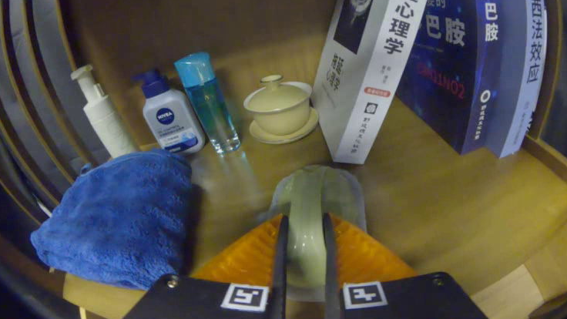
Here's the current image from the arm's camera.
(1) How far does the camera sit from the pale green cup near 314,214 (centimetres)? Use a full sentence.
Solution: The pale green cup near 314,214 has a depth from the camera of 14.1 cm.
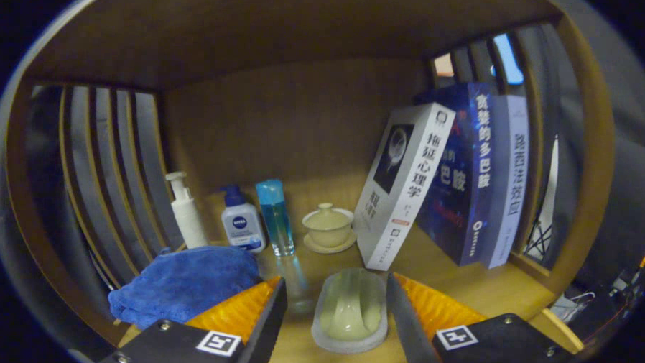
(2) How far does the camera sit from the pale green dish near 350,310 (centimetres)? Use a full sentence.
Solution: The pale green dish near 350,310 has a depth from the camera of 17.6 cm.
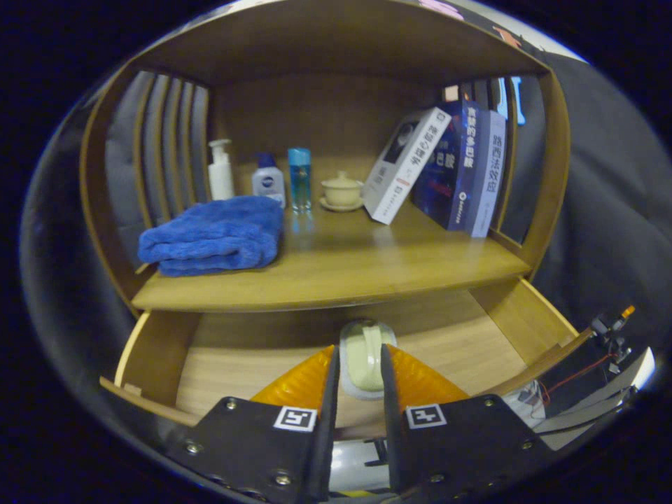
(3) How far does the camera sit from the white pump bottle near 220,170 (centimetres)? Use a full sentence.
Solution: The white pump bottle near 220,170 has a depth from the camera of 37.2 cm.
